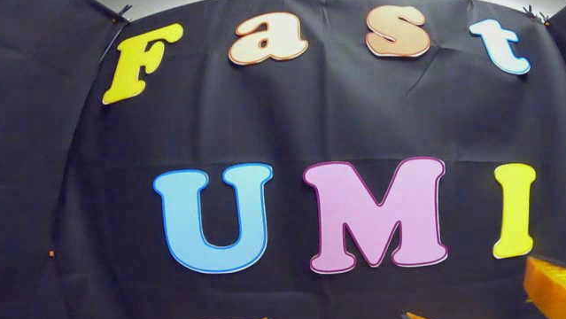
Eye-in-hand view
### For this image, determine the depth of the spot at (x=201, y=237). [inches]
20.9

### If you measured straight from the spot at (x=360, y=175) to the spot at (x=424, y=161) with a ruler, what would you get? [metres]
0.124

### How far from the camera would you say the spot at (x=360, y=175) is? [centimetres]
48.4

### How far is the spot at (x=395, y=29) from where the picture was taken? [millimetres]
542

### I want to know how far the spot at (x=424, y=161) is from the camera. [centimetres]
47.1

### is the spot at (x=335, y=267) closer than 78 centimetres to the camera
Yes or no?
yes

